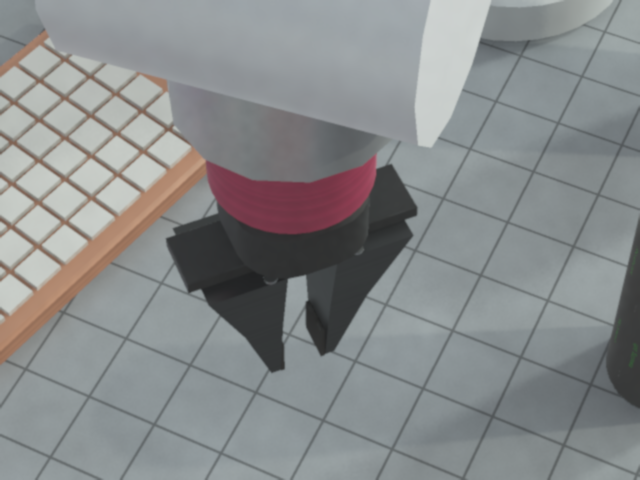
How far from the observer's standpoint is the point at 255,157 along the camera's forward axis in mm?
510

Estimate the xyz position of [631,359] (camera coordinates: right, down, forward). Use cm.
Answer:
(14.0, 5.4, 72.9)

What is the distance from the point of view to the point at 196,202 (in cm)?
83.4

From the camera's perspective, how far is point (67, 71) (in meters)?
0.864

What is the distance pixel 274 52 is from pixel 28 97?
42.9cm

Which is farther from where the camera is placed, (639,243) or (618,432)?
(618,432)

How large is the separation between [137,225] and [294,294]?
0.087 meters

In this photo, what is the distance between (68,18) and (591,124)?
17.49 inches

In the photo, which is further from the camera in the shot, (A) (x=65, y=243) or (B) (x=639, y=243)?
(A) (x=65, y=243)

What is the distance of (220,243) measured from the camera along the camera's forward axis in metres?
0.594

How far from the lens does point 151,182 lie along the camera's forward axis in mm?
821

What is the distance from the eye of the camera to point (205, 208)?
0.832m

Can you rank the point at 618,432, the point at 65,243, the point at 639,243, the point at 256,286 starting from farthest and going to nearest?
the point at 65,243, the point at 618,432, the point at 639,243, the point at 256,286

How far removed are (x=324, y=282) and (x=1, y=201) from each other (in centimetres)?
25.3

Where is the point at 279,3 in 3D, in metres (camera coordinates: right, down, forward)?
(-0.011, -0.064, 0.439)

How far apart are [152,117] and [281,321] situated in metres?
0.256

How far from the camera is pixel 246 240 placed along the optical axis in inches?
22.45

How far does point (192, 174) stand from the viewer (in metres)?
0.830

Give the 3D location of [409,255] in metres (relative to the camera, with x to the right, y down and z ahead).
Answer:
(0.045, 0.008, 0.812)

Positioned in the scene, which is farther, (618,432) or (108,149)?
(108,149)

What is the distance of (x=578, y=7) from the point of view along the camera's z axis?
2.876 feet

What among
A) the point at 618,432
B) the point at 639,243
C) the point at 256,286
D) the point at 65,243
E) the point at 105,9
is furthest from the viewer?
the point at 65,243

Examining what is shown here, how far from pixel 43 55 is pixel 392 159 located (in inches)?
7.75
